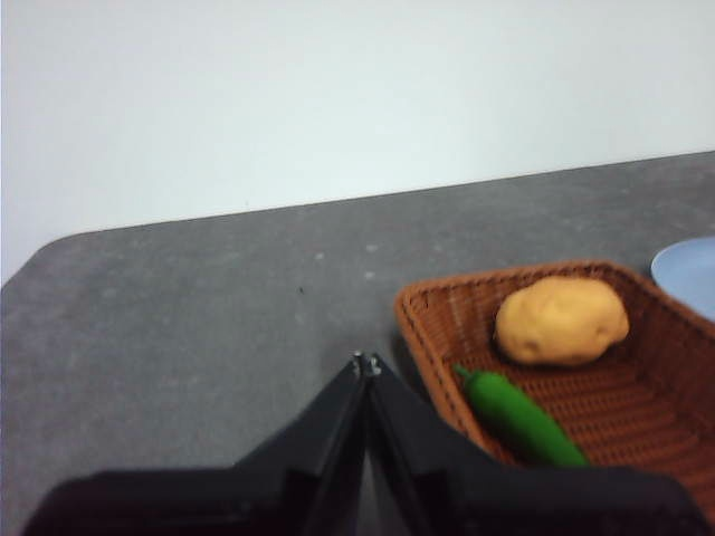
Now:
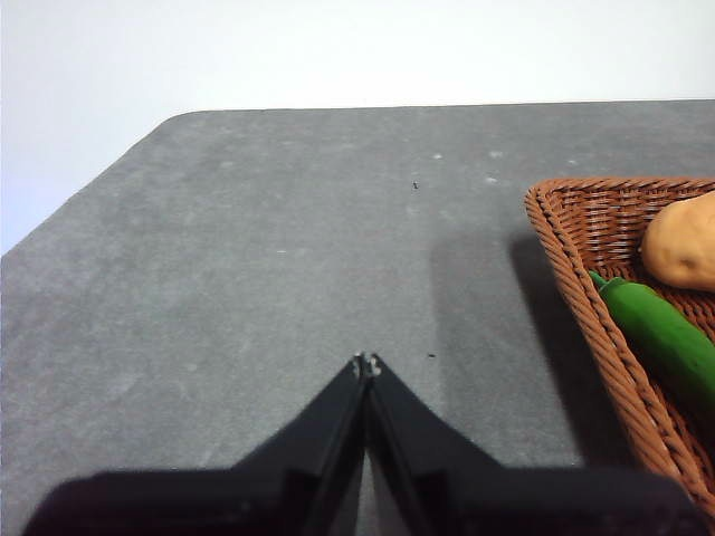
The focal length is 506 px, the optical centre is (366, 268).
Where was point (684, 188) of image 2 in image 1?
[521, 277]
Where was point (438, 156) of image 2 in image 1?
[320, 256]
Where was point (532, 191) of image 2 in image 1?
[398, 299]
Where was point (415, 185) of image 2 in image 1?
[301, 290]
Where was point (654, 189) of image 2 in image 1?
[498, 281]
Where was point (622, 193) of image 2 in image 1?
[473, 288]
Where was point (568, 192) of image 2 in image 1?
[429, 294]
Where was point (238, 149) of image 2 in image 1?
[120, 272]
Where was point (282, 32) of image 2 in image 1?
[154, 153]
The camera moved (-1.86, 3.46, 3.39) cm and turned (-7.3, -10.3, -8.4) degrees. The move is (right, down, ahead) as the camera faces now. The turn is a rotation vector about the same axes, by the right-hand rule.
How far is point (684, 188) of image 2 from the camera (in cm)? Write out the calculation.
Match in image 1: (521, 277)
Lens distortion: small
Without the rotation = (521, 277) rotated by (7.3, 10.3, 8.4) degrees = (630, 242)
Disparity in x = 630 − 684 = -54 px
Pixels from centre = 630 − 366 = 264 px
Depth = (focal length × move right − pixels from centre × move ahead) ÷ disparity = (506 × (-1.86) − 264 × 3.39) ÷ (-54) = (-941.16 − 894.96) ÷ (-54) = -1836.12 ÷ (-54) = 34.0 cm
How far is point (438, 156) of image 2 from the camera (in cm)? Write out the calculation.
Match in image 1: (320, 256)
Lens distortion: small
Without the rotation = (320, 256) rotated by (7.3, 10.3, 8.4) degrees = (418, 191)
Disparity in y = 191 − 156 = 35 px
Pixels from centre = 191 − 268 = -77 px
Depth = (focal length × move down − pixels from centre × move ahead) ÷ disparity = (506 × 3.46 − (-77) × 3.39) ÷ 35 = (1750.76 − (-261.03)) ÷ 35 = 2011.79 ÷ 35 = 57.5 cm
